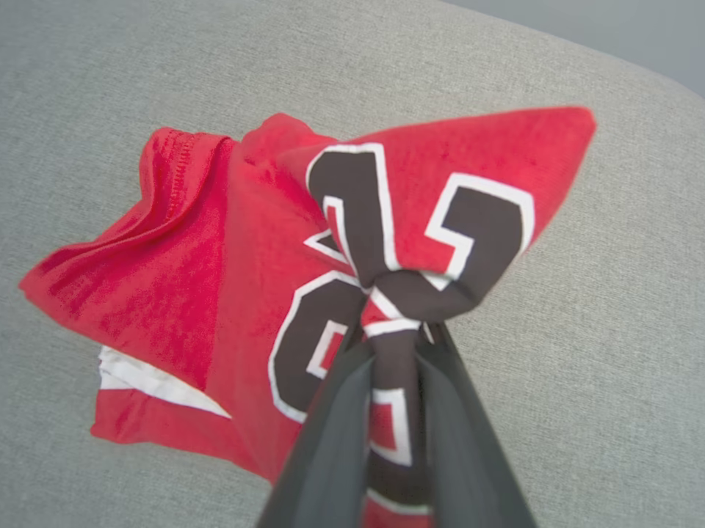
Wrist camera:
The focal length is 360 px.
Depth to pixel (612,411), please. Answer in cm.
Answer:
21.1 centimetres
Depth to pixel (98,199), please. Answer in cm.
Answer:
23.1 centimetres
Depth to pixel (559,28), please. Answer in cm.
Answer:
43.4 centimetres
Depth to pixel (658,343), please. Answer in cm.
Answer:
22.1 centimetres
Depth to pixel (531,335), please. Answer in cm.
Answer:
21.8 centimetres
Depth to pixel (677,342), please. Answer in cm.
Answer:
22.2 centimetres
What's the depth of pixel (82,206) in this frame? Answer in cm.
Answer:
23.0 centimetres
